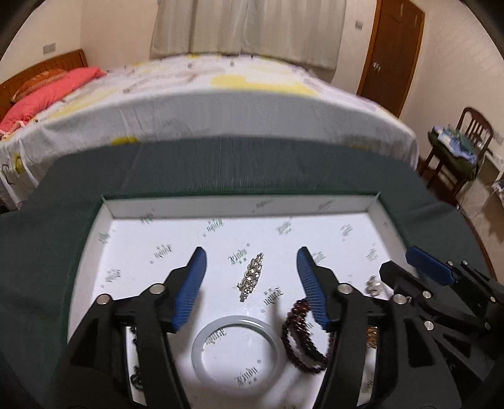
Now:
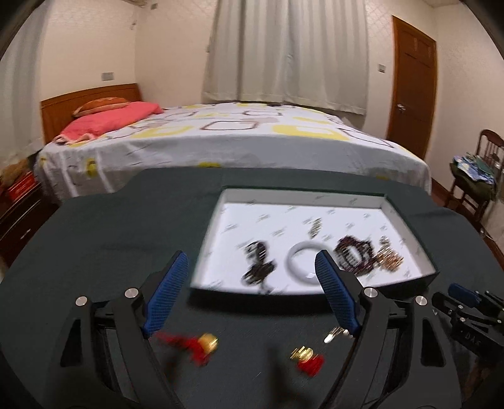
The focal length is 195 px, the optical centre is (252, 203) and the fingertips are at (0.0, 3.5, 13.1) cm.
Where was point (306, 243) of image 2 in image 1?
[232, 319]
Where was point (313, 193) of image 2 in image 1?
[253, 197]
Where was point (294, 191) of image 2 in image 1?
[219, 197]
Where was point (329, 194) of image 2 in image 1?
[283, 198]
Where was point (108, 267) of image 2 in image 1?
out of view
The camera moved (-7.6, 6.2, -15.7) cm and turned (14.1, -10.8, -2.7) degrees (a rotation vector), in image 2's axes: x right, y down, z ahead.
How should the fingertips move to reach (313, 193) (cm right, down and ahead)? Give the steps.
Same point in image 1: (253, 197)
Lens distortion: small
With the camera's turn undone = (253, 197) rotated by (-14.1, 10.8, 2.7) degrees = (290, 247)
Shift in y = 247 - 193 = 54 px
Pixels from centre = 247 - 203 = 44 px
Depth = (focal length × move down - pixels from centre × move ahead) / shift = (195 × 6.2 - 44 × (-15.7)) / 54 = (1209 - (-690.8)) / 54 = 1899.8 / 54 = 35.2 cm
Right of the camera ≈ 11.4 cm
Down from the camera ≈ -2.0 cm
From the fingertips = (right, down, depth) - fingertips = (11.4, -2.0, 35.2) - (0.0, 3.5, 13.1) = (11.4, -5.5, 22.1) cm
Is that point where the fingertips would close? no
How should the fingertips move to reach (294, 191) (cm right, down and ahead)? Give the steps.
Same point in image 1: (219, 197)
Lens distortion: small
With the camera's turn undone = (219, 197) rotated by (-14.1, 10.8, 2.7) degrees = (255, 245)
Shift in y = 245 - 191 = 54 px
Pixels from centre = 245 - 203 = 42 px
Depth = (focal length × move down - pixels from centre × move ahead) / shift = (195 × 6.2 - 42 × (-15.7)) / 54 = (1209 - (-659.4)) / 54 = 1868.4 / 54 = 34.6 cm
Right of the camera ≈ 7.6 cm
Down from the camera ≈ -2.2 cm
From the fingertips = (right, down, depth) - fingertips = (7.6, -2.2, 34.6) - (0.0, 3.5, 13.1) = (7.6, -5.7, 21.5) cm
Is that point where the fingertips would close? no
